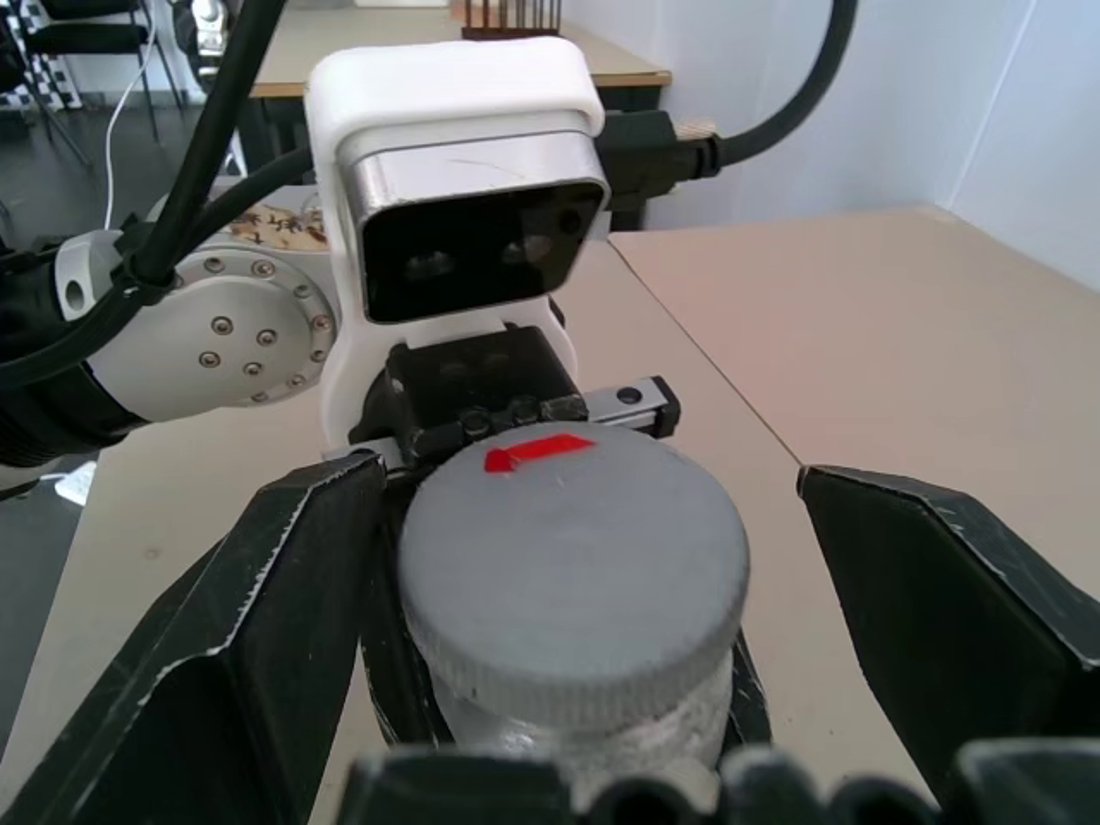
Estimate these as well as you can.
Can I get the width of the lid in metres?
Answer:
0.04 m
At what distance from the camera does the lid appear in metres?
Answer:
0.08 m
